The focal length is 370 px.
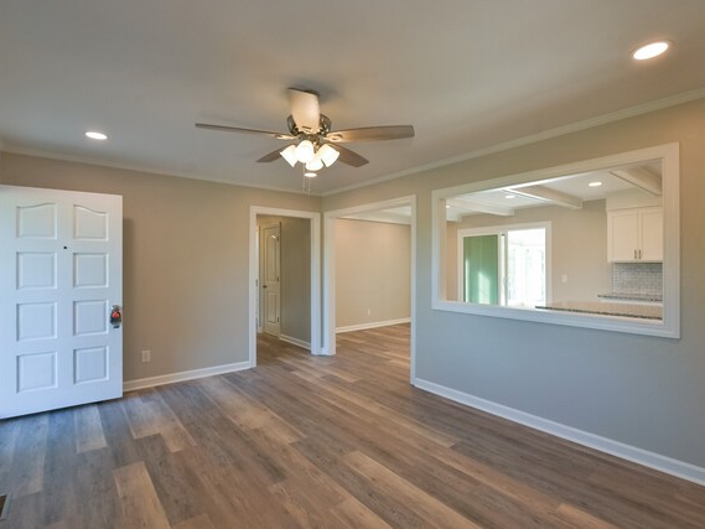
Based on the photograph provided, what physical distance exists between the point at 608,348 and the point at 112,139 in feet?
14.6

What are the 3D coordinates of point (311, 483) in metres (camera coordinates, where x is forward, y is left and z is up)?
(2.39, 0.26, -1.41)

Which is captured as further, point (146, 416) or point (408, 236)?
point (408, 236)

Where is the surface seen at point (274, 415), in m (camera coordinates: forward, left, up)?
(3.46, 0.72, -1.40)

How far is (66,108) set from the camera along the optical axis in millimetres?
2710

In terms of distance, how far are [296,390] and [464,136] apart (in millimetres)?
3099

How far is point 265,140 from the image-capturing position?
333 cm

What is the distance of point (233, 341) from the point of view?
4.94m

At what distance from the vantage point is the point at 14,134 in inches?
127

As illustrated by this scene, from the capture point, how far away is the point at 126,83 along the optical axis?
7.62 ft

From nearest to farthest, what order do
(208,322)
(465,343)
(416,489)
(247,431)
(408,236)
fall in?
(416,489)
(247,431)
(465,343)
(208,322)
(408,236)

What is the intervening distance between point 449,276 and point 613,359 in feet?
19.3

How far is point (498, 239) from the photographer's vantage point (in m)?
7.57

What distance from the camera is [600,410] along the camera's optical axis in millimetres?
2782

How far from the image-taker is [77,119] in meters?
2.90

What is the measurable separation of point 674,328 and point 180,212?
15.9 feet

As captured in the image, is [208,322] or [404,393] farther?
[208,322]

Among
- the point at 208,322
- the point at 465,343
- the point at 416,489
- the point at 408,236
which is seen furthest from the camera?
the point at 408,236

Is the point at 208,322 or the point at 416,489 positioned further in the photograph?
the point at 208,322

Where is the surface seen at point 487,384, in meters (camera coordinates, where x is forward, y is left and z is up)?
(3.54, -1.30, -1.16)

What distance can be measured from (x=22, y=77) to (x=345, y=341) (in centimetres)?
543

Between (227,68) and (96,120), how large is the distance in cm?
151

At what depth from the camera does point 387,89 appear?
93.2 inches
